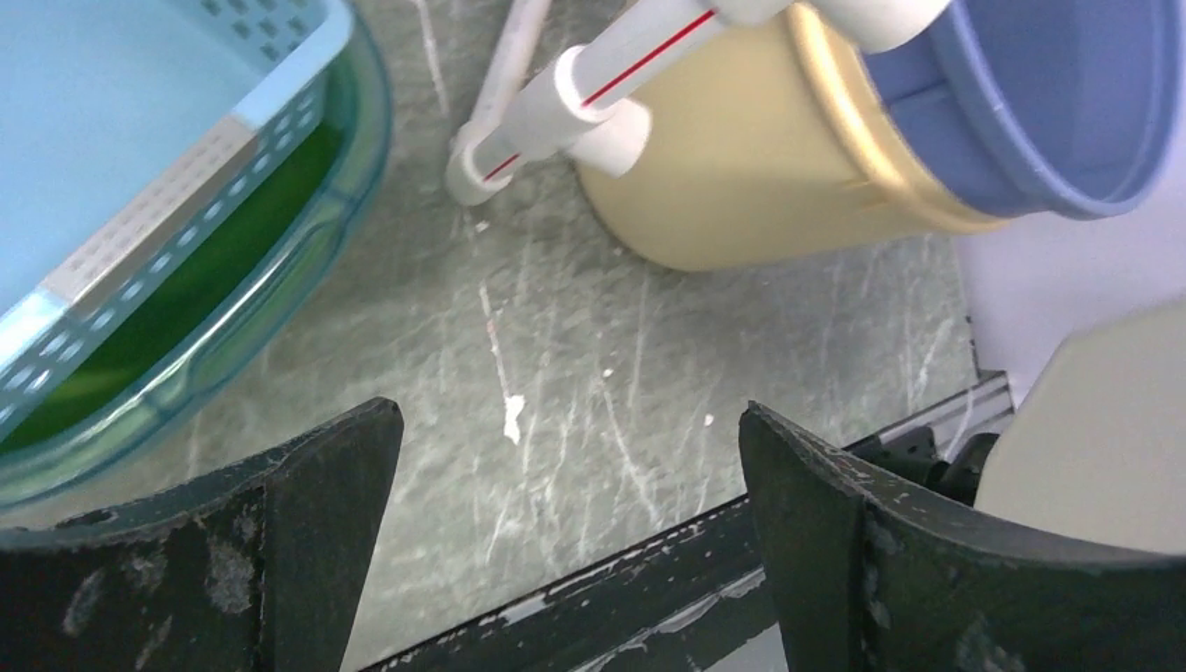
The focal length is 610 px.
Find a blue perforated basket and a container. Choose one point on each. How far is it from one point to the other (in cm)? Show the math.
Blue perforated basket: at (162, 105), depth: about 27.5 cm
Container: at (129, 395), depth: about 20.0 cm
Difference in the image plane: about 13.3 cm
Depth difference = 27.5 - 20.0 = 7.5 cm
Total distance = sqrt(difference in the image plane^2 + depth difference^2) = sqrt(13.3^2 + 7.5^2) = 15.3 cm
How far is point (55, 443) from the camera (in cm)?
19.4
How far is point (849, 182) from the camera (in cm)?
28.5
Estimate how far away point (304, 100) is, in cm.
25.7
